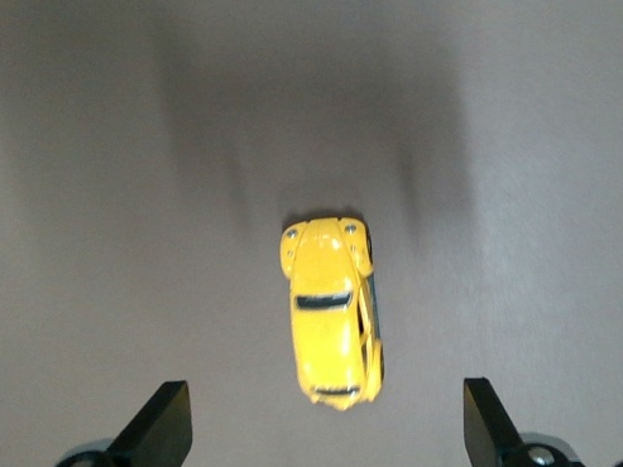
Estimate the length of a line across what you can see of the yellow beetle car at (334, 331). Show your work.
Physical size ≈ 9.8 cm
Edge pixels: (322, 219), (343, 410)
Size in pixels = √((343 − 322)² + (410 − 219)²) = 192 px
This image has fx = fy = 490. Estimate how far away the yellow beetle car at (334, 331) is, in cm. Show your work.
Distance = focal length × physical size ÷ size in pixels = 490 × 9.8 ÷ 192 = 25.0 cm
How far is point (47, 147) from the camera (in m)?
0.276
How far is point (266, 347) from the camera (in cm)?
28.2
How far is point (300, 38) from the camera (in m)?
0.250
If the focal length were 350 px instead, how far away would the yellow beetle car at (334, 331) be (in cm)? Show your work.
Distance = focal length × physical size ÷ size in pixels = 350 × 9.8 ÷ 192 = 17.9 cm
